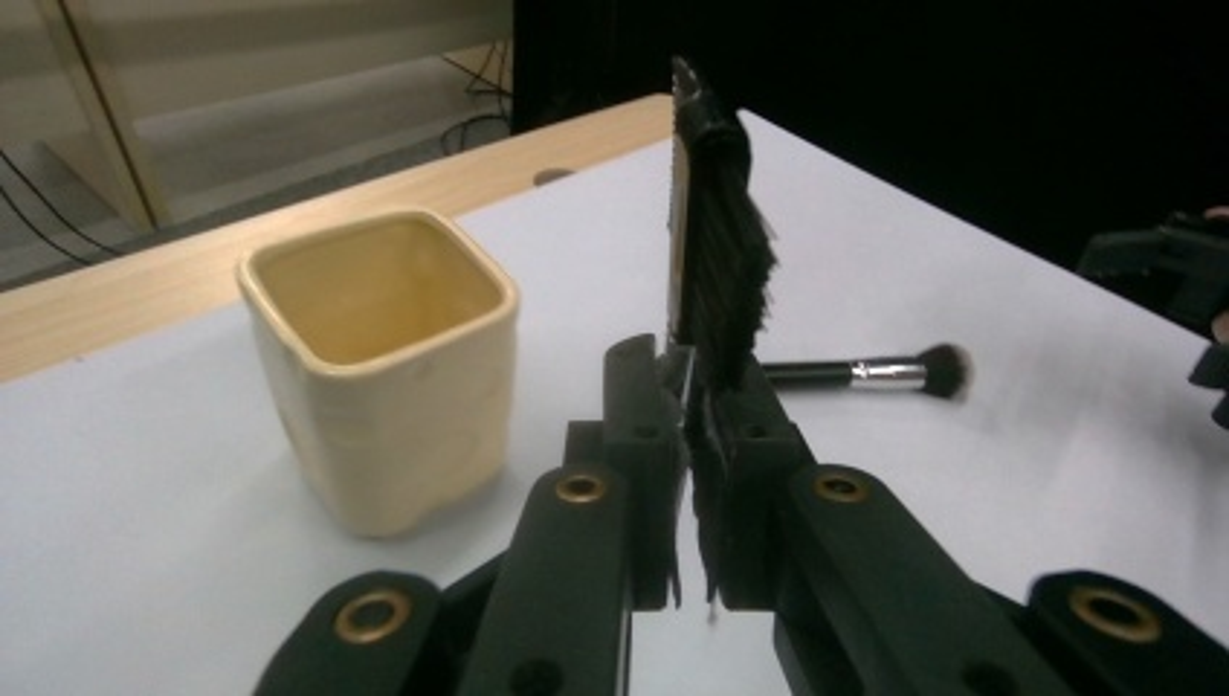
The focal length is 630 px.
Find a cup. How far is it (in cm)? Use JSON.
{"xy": [384, 361], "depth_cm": 19.9}
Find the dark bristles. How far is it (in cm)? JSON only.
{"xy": [717, 247], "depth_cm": 8.0}
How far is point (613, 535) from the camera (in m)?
0.065
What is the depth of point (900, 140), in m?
1.058
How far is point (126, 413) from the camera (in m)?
0.292
